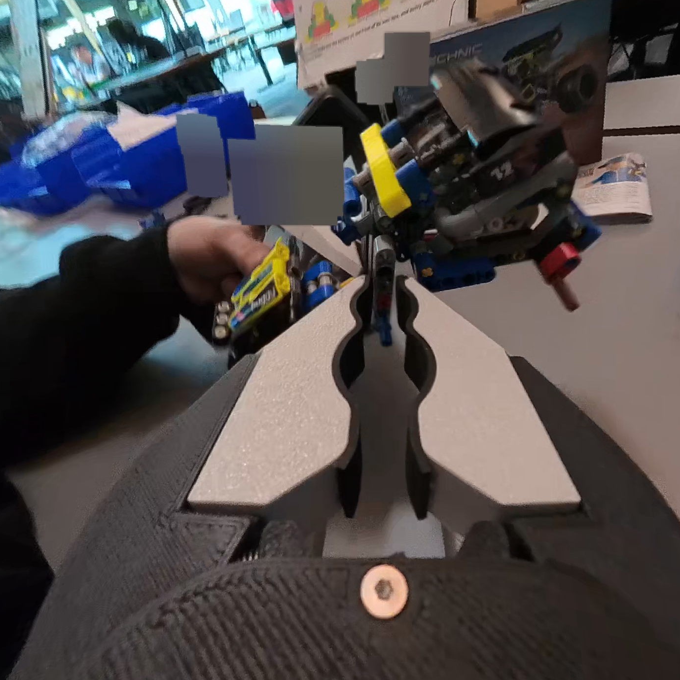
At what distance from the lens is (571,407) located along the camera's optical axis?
0.077 meters

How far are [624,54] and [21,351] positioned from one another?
7.824 feet

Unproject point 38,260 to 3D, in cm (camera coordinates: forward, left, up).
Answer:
(73.1, 50.2, 14.1)

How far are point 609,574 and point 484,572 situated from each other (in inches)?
0.74

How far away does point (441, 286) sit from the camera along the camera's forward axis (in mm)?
149

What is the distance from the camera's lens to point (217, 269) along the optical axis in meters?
0.269

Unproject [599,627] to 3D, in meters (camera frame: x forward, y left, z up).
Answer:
(0.046, -0.031, -0.033)

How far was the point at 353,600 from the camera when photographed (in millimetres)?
51

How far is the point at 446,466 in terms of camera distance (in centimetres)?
6.9

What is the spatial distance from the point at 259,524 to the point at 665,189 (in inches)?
15.99

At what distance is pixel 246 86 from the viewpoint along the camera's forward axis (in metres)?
4.453

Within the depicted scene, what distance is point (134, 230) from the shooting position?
0.682 meters

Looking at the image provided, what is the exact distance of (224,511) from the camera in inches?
2.66

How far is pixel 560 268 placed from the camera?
13.5cm

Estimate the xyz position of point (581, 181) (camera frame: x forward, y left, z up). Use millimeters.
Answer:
(342, -230, 151)

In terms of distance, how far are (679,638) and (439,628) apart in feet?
0.100

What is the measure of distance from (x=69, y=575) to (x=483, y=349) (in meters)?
0.084
